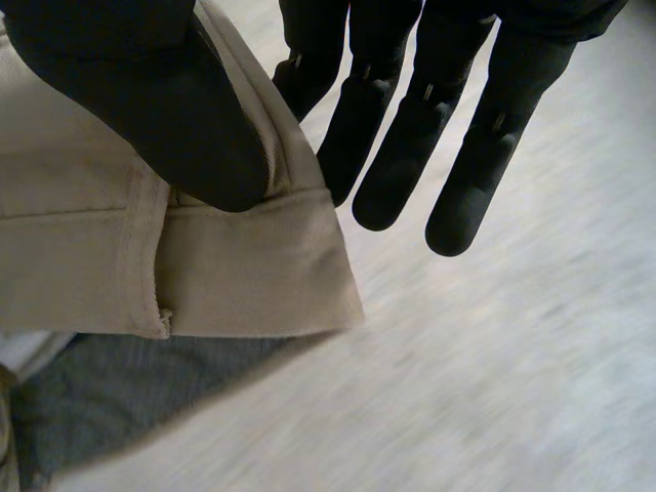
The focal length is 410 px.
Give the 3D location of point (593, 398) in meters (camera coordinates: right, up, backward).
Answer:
(0.372, -0.215, -0.551)

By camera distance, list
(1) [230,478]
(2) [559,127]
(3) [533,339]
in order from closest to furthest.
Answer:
(1) [230,478], (3) [533,339], (2) [559,127]

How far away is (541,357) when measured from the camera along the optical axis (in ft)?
1.815

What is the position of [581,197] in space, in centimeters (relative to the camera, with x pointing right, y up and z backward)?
(44.0, 7.8, -68.6)

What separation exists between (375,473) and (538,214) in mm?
465

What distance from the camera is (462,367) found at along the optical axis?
0.518m

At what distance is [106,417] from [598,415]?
608mm

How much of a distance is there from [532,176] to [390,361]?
0.414 meters

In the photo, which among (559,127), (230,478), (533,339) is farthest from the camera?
(559,127)

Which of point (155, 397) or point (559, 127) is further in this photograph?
point (559, 127)

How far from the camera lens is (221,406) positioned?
0.426 m

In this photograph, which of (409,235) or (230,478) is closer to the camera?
(230,478)

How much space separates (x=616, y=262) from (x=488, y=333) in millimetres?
288

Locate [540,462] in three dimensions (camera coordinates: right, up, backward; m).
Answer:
(0.268, -0.273, -0.496)

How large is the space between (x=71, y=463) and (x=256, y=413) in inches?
6.92

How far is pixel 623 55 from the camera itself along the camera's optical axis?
869 millimetres

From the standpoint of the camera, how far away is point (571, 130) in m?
0.740

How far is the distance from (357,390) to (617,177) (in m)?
0.625

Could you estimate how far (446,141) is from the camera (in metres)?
0.655

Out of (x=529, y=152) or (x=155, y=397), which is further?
(x=529, y=152)

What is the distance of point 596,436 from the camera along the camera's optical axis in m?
0.530

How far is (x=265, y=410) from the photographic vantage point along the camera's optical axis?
437mm

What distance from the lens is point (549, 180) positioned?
2.239 ft
